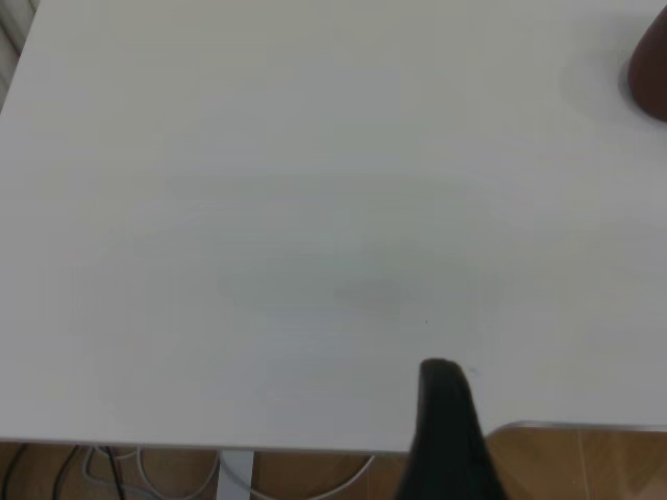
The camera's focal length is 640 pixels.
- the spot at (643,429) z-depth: 17.7 in
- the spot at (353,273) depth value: 20.1 in
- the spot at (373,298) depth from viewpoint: 19.7 in
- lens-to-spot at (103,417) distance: 18.4 in
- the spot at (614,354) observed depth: 18.7 in
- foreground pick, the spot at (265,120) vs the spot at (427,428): the spot at (427,428)
